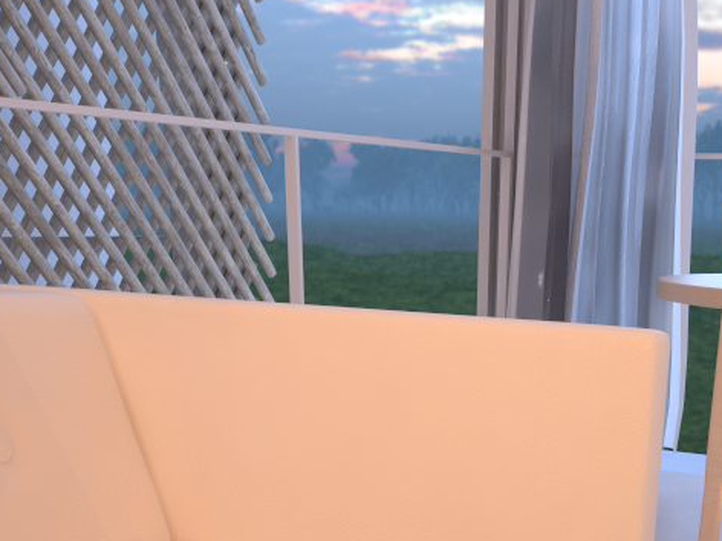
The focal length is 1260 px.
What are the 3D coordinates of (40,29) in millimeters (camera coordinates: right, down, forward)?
(-807, -540, 3925)

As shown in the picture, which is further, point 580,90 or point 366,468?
point 580,90

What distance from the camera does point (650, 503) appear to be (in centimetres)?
69

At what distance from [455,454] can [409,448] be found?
3 centimetres

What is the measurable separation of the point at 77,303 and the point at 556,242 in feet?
4.67

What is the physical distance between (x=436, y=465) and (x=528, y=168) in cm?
145

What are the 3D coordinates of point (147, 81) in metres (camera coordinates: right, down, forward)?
(-0.60, -0.47, 4.28)

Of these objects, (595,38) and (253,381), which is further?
(595,38)

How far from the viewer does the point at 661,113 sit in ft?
7.09

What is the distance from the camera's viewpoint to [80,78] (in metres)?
4.01

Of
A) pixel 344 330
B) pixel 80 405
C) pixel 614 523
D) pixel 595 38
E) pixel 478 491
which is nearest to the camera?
pixel 614 523

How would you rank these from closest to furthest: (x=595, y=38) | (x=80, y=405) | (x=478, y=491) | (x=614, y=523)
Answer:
(x=614, y=523)
(x=478, y=491)
(x=80, y=405)
(x=595, y=38)

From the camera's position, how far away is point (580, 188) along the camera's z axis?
223cm

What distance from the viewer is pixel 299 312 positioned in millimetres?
802

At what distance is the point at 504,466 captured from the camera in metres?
0.72

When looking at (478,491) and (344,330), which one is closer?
(478,491)

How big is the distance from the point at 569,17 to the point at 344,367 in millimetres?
1515

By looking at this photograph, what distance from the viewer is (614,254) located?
222 centimetres

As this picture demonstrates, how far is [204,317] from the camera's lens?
33.1 inches

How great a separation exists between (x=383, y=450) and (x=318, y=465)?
0.05 metres

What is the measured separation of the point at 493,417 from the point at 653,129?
59.3 inches

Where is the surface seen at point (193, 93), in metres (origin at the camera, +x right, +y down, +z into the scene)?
(-0.49, -0.47, 4.50)

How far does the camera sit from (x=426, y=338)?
2.47ft
